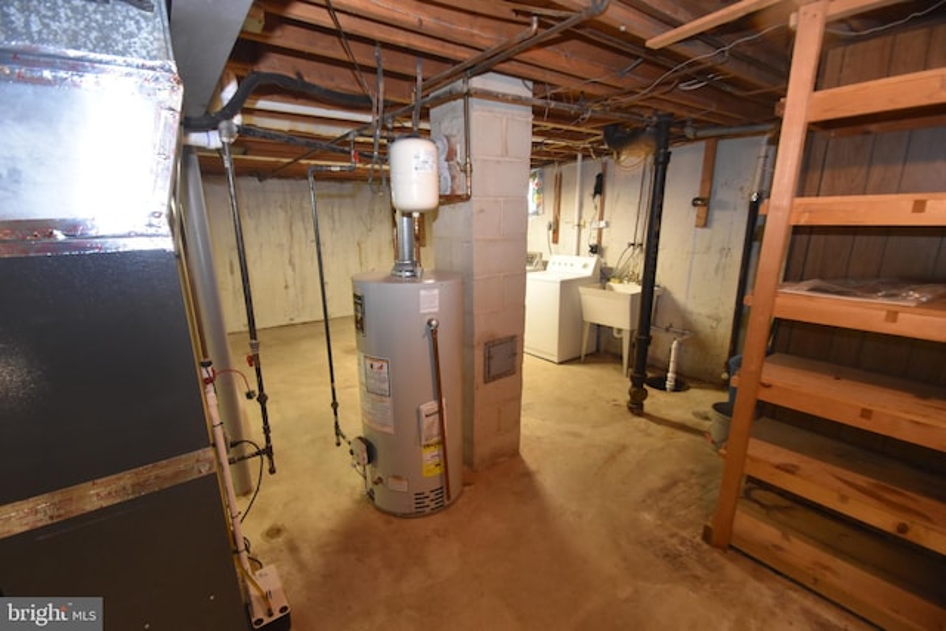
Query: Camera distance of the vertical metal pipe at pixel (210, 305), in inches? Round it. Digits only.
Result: 97
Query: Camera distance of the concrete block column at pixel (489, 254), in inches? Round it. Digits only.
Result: 104
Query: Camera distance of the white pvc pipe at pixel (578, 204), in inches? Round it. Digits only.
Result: 195
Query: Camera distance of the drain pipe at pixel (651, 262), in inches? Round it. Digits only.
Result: 131
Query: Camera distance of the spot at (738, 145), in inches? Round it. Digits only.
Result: 147
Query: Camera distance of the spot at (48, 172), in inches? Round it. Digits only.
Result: 47
